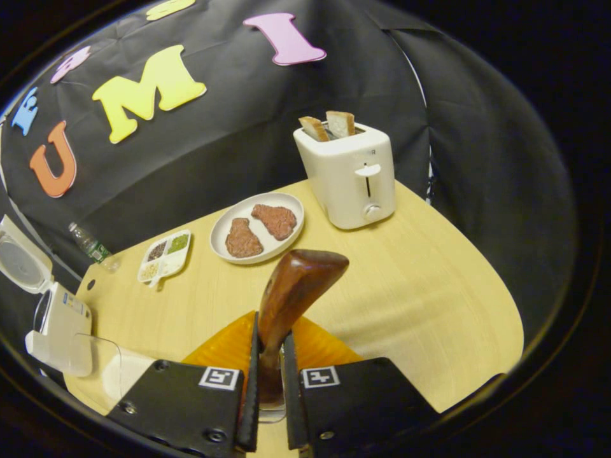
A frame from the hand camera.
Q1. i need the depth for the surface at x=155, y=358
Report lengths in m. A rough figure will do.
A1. 0.20 m

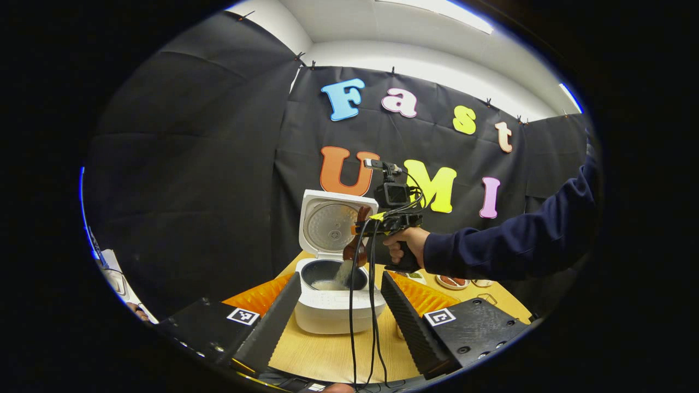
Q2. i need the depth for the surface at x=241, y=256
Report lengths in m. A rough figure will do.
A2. 0.71 m

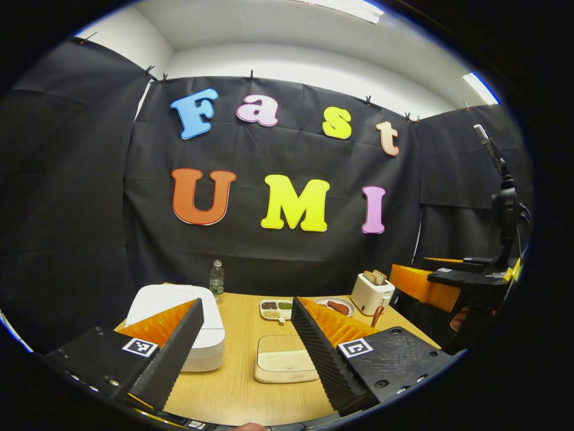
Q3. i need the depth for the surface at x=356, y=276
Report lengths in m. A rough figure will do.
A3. 0.97 m

